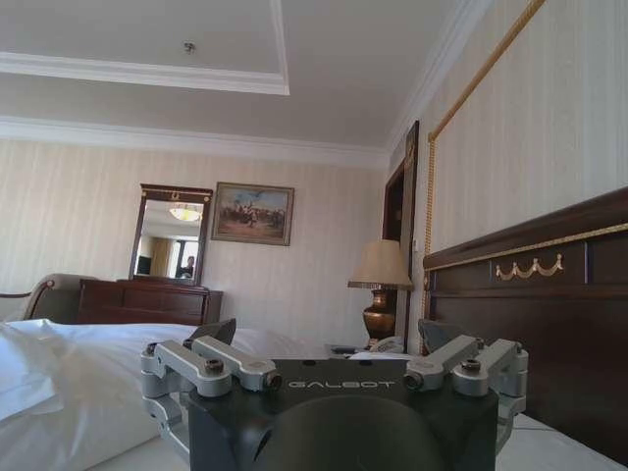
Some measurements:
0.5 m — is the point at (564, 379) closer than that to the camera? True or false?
false

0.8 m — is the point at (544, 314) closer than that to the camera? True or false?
false

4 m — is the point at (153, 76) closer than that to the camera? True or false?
true

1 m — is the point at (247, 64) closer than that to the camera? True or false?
false

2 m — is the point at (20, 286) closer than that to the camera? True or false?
false

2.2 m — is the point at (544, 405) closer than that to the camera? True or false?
true

